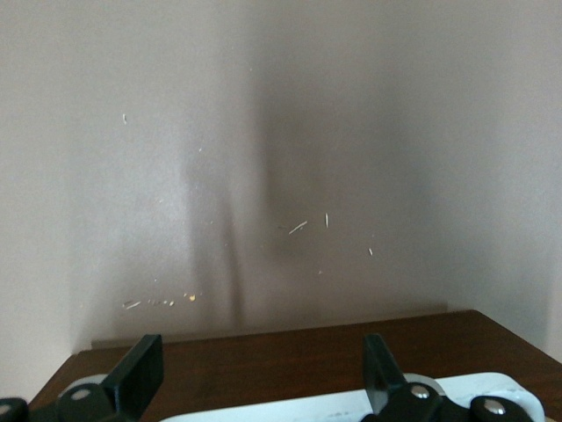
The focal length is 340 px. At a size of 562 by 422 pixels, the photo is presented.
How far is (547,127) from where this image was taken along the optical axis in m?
0.286

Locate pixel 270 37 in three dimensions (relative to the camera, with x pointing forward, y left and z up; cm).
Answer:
(24.3, 1.0, 12.7)

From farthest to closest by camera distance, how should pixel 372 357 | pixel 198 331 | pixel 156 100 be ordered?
1. pixel 198 331
2. pixel 156 100
3. pixel 372 357

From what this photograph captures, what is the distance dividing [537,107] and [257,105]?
0.234 meters

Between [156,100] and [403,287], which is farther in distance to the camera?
[403,287]

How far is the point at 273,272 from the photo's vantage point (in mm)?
272

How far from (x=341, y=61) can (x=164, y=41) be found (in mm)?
127

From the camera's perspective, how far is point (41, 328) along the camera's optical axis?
253 millimetres

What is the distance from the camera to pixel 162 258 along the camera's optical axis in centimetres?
25.7

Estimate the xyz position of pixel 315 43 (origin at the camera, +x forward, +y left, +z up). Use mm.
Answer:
(248, -23, 126)

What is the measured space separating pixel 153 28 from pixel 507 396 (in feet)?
0.994

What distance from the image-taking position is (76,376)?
0.223 metres

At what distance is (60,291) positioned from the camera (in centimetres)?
25.0

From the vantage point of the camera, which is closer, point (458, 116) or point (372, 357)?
point (372, 357)

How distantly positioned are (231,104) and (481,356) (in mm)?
246

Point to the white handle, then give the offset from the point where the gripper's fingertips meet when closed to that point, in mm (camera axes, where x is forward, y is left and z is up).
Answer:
(291,410), offset (-4, -14, -31)

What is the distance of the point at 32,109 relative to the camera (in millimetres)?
228

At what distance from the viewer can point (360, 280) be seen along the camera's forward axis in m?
0.284
